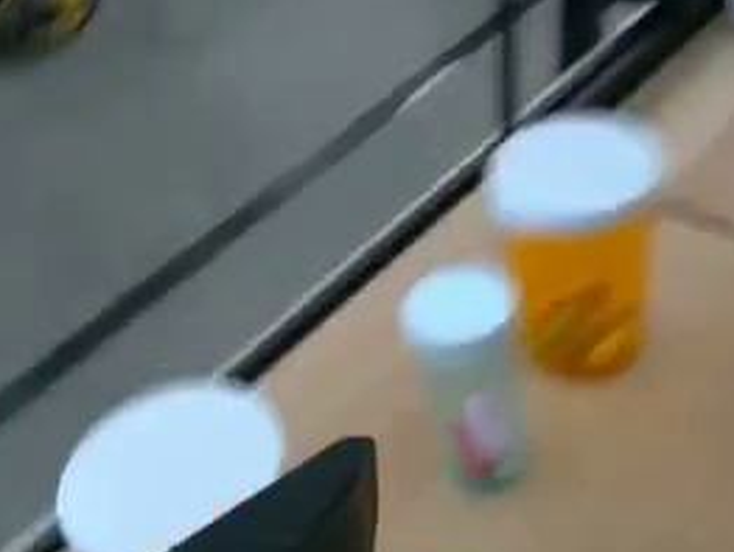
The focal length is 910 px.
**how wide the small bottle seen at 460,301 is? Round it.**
1 in

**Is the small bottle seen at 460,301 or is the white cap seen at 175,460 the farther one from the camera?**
the small bottle

